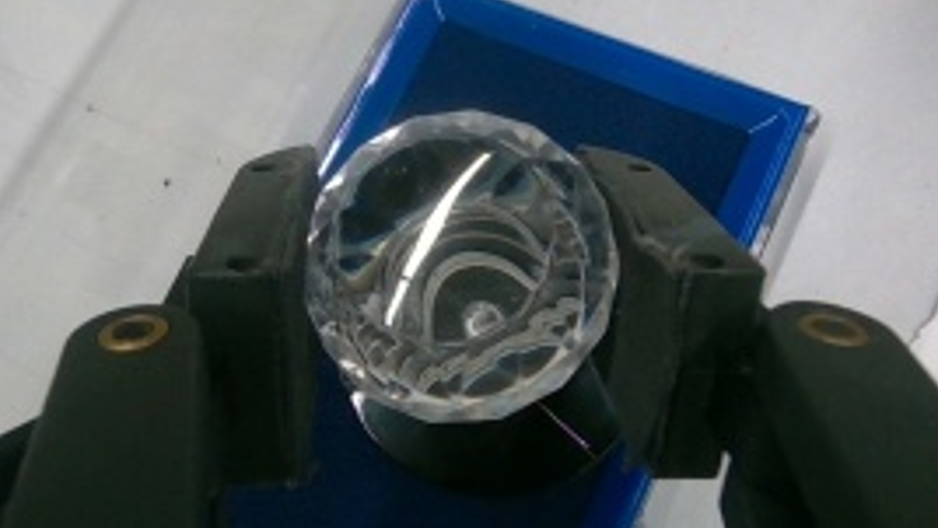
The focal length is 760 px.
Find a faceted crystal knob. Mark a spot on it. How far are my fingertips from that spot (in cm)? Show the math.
Where the fingertips would meet: pixel (440, 230), depth ≈ 10.8 cm
Faceted crystal knob: pixel (460, 236), depth ≈ 8.7 cm
Ahead = object depth - fingertip depth = 8.7 - 10.8 = -2.1 cm
Right of the fingertips ≈ 0.1 cm
Down from the fingertips ≈ 0.2 cm
Total distance = √(ahead² + right² + down²) = √((-2.1)² + 0.1² + 0.2²) = 2.1 cm
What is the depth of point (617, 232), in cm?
8.6
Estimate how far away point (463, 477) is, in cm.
12.2
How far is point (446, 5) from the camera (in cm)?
16.1
